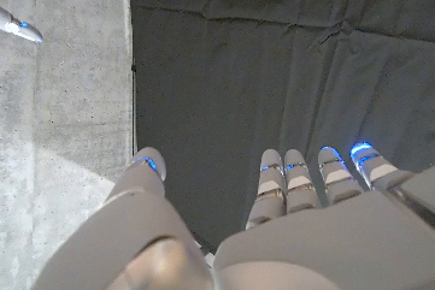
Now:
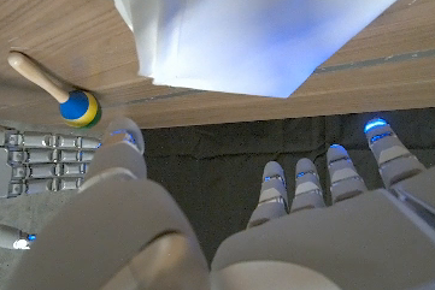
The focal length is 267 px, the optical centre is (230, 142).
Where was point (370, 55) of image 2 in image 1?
out of view
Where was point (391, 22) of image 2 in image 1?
out of view
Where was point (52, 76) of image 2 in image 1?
out of view
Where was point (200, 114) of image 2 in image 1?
out of view
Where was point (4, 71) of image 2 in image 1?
out of view
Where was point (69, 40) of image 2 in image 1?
out of view
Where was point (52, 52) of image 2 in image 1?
out of view
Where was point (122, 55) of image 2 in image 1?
out of view
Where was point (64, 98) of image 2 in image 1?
out of view
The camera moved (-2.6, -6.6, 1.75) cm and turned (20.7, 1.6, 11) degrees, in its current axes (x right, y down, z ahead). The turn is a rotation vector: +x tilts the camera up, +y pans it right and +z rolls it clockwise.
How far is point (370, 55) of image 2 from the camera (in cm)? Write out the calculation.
Same point in image 1: out of view, so can't triangulate
Depth ≈ 27.5 cm
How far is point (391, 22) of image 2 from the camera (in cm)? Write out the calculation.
Same point in image 1: out of view, so can't triangulate
Depth ≈ 21.4 cm
